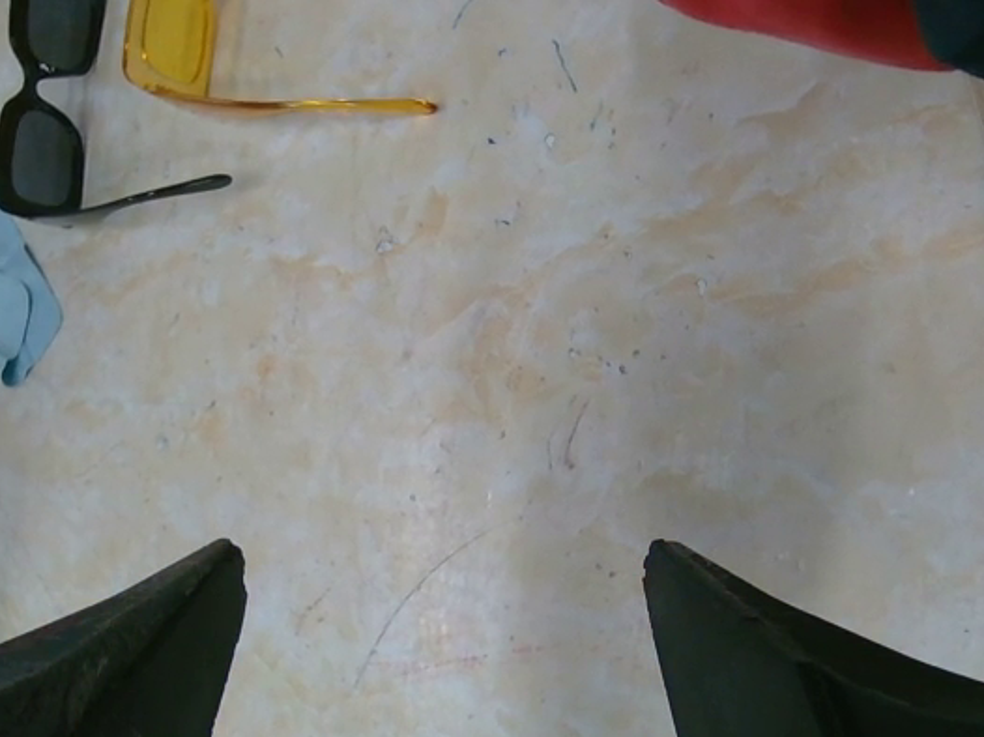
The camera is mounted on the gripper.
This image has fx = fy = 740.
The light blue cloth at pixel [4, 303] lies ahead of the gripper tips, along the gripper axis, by 286 millimeters.
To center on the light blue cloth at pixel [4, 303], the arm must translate left.
